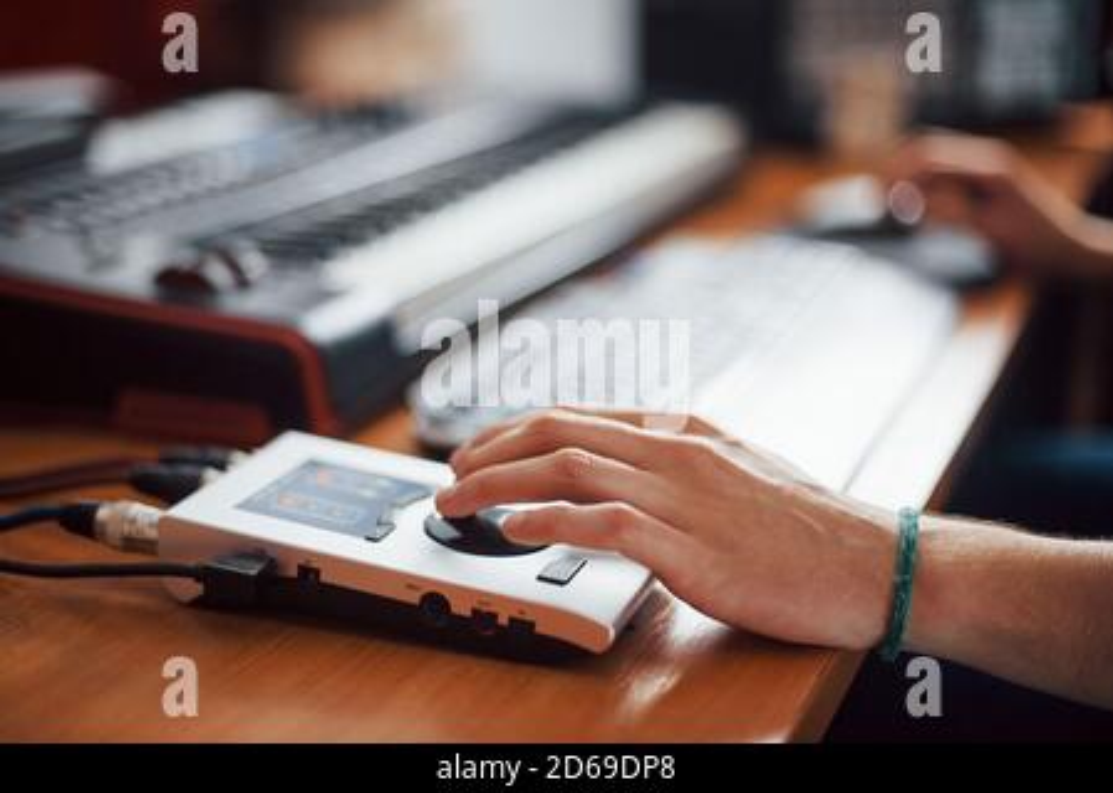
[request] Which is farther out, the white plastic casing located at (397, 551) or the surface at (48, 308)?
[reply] The surface at (48, 308).
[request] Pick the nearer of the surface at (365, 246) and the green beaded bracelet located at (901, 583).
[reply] The green beaded bracelet located at (901, 583).
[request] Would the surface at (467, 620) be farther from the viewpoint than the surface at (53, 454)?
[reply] No.
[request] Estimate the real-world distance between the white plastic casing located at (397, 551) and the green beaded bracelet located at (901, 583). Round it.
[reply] 18 cm.
